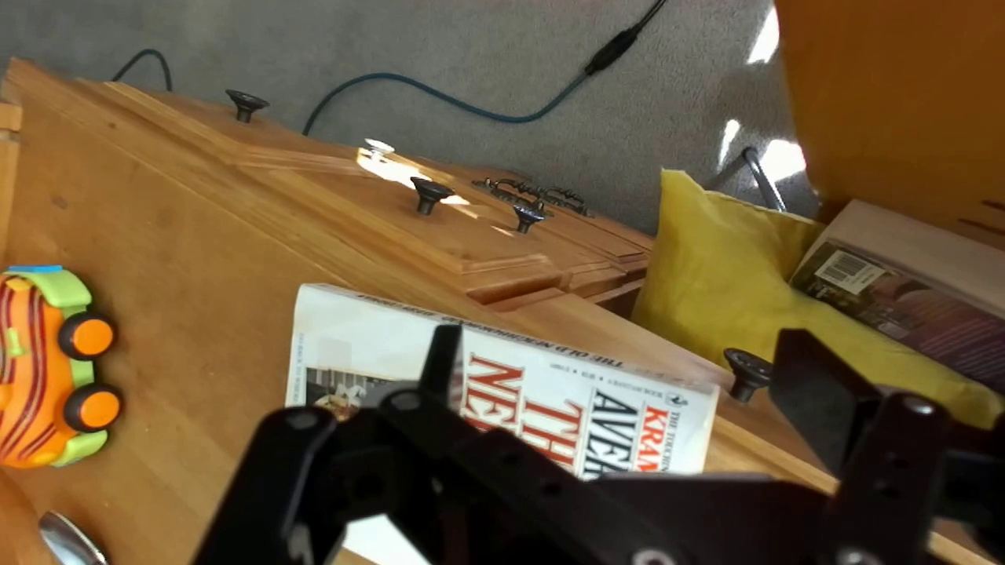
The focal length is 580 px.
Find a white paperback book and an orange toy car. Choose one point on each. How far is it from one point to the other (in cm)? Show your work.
White paperback book: pixel (612, 417), depth ≈ 19.1 cm
Orange toy car: pixel (60, 409), depth ≈ 33.7 cm
Offset across the image ≈ 29.7 cm
Depth offset = 33.7 - 19.1 = 14.6 cm
Distance = √(offset across the image² + depth offset²) = √(29.7² + 14.6²) = 33.1 cm
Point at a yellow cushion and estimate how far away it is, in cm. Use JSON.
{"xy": [720, 300], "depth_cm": 43.1}
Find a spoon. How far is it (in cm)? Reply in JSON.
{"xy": [67, 534], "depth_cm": 37.1}
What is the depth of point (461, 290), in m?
0.28
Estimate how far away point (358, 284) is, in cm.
26.6
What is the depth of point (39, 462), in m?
0.34
